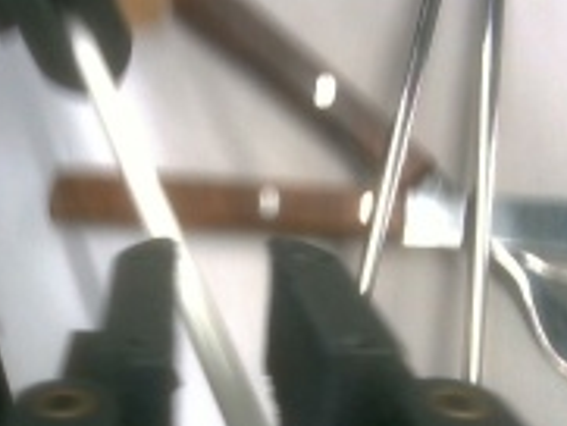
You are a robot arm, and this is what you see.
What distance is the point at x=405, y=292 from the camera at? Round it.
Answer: 20 cm
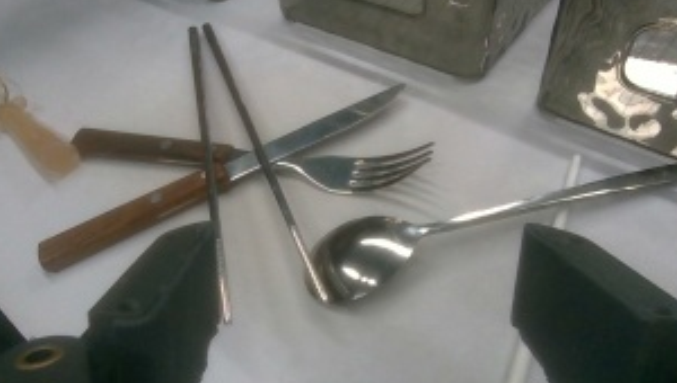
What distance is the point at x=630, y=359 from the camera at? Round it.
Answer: 7 cm
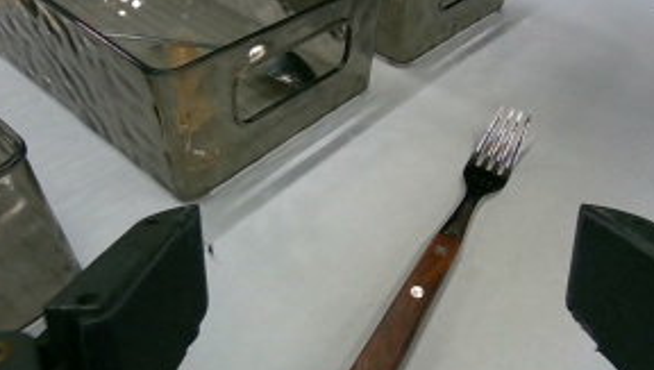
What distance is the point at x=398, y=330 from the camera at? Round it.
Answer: 19 cm
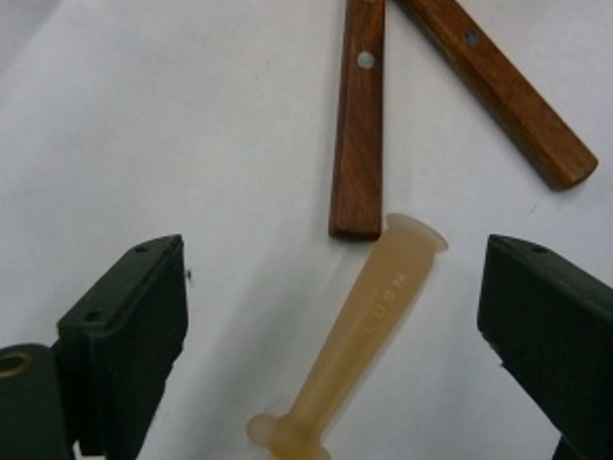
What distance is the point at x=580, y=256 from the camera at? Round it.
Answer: 16 cm
